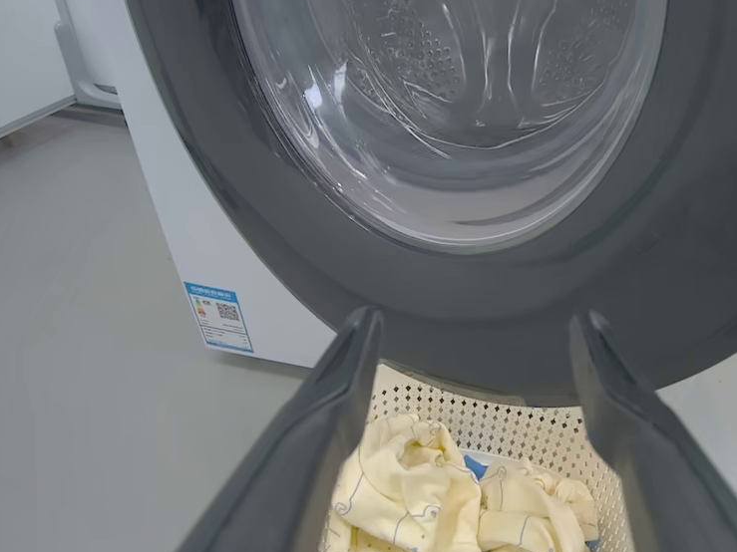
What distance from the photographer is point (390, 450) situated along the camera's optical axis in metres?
0.440

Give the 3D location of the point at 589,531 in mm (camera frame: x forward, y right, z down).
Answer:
(431, 201, 237)

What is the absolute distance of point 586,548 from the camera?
41.6 cm

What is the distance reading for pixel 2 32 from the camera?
1.080 m

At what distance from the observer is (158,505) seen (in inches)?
22.10

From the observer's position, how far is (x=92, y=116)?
1.354 metres

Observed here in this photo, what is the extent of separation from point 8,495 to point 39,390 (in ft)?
0.456

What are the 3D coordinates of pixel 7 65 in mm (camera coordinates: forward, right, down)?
(1105, -717, -426)

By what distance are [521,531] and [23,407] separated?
23.27 inches

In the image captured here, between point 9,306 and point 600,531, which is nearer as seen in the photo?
point 600,531

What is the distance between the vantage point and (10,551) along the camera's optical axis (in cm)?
53.8

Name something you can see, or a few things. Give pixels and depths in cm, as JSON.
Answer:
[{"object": "clothes", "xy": [436, 513], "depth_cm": 43.8}, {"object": "white washing machine", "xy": [167, 204], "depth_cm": 53.9}]

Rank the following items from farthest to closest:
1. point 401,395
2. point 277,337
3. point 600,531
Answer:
point 277,337 → point 401,395 → point 600,531

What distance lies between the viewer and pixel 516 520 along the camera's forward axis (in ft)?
1.443

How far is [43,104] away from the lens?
1204 mm

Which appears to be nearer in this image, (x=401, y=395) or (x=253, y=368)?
(x=401, y=395)

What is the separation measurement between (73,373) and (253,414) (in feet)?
0.811

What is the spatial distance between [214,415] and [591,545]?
0.440 m
